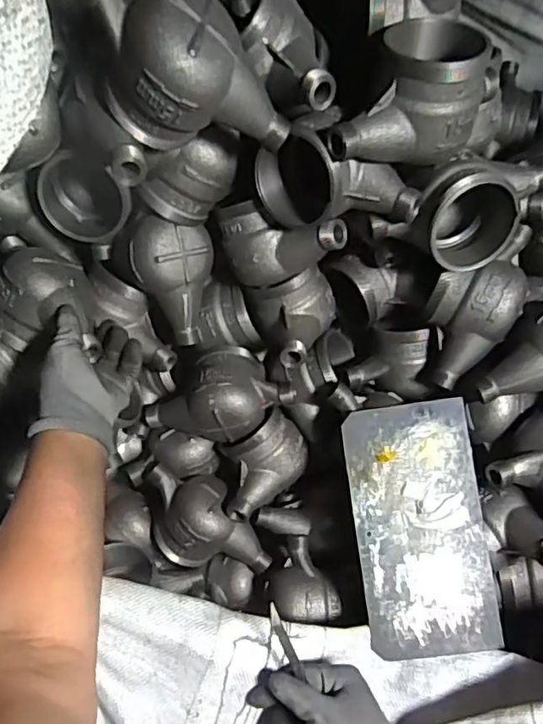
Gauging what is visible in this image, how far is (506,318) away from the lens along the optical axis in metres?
0.564

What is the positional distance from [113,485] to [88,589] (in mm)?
316

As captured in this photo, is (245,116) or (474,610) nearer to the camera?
(245,116)

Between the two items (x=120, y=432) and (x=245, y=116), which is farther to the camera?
(x=120, y=432)

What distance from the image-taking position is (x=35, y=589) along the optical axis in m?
0.351

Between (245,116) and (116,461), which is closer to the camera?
(245,116)

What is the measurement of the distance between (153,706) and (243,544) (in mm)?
201

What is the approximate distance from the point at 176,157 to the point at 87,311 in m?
0.161

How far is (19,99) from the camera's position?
1.131 ft

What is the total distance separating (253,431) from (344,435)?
101 millimetres

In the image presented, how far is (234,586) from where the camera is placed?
0.638m

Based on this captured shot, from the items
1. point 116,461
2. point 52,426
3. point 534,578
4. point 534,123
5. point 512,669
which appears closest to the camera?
point 52,426

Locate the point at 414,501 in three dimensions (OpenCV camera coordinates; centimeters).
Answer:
(13.8, 13.8, 55.9)

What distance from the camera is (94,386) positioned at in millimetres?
486

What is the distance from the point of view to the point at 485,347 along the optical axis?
1.909 ft

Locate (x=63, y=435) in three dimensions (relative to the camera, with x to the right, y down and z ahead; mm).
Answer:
(-158, 58, 444)

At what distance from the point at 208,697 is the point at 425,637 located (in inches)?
8.26

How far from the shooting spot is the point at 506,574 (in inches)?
23.54

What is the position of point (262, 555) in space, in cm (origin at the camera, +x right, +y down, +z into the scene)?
(-1.1, 21.8, 63.7)

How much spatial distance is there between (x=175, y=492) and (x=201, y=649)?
19.8 centimetres

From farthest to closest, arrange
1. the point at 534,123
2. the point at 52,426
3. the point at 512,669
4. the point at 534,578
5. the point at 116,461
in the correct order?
the point at 534,123, the point at 116,461, the point at 534,578, the point at 512,669, the point at 52,426

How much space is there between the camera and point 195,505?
0.614m

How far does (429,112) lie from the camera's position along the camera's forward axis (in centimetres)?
47.2
